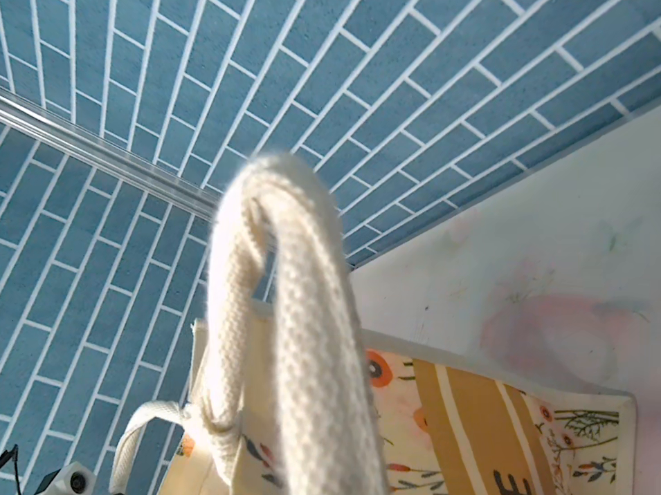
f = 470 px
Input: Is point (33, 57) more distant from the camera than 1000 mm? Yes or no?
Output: no
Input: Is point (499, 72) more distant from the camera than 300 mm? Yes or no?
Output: yes
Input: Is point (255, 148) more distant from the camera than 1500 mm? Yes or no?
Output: no
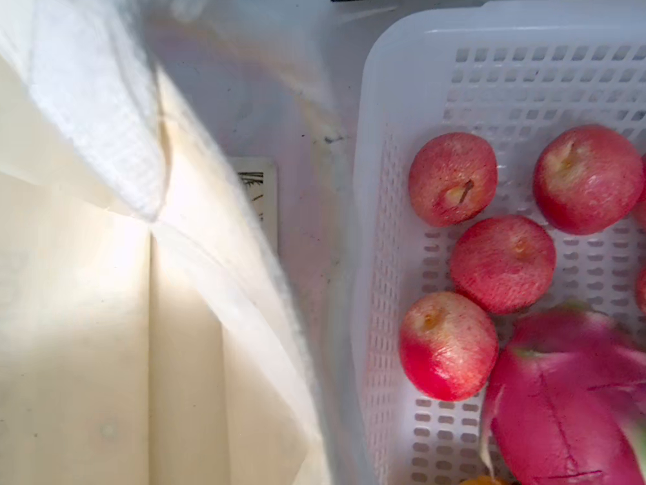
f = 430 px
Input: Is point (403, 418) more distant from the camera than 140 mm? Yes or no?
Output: yes
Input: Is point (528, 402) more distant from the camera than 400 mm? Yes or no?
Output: no
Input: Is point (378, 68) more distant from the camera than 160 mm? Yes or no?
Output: yes
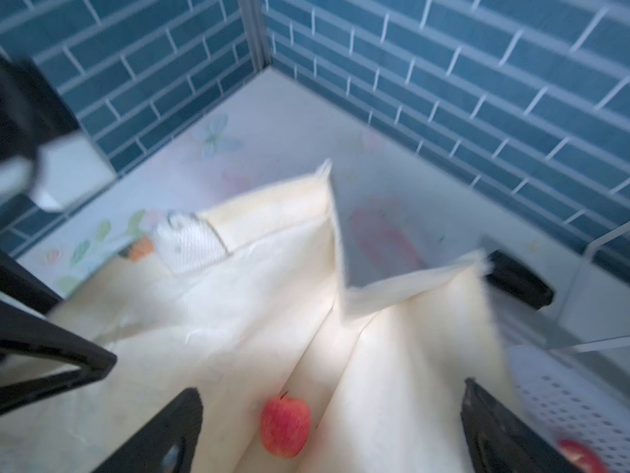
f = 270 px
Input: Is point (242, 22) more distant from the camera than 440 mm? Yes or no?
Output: yes
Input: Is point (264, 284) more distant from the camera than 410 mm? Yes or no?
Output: no
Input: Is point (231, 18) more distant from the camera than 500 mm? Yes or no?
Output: yes
